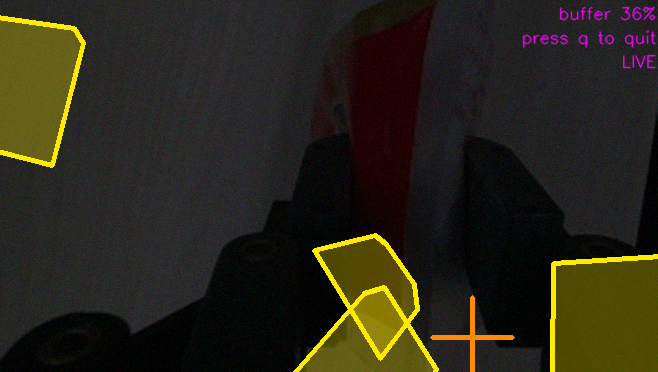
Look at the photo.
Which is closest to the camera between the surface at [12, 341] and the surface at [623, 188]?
surface at [623, 188]

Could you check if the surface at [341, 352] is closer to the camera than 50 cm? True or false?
true

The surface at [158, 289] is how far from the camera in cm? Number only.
30.7

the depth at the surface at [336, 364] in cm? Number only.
28.2

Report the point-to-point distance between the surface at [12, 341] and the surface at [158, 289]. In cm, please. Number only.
10.0

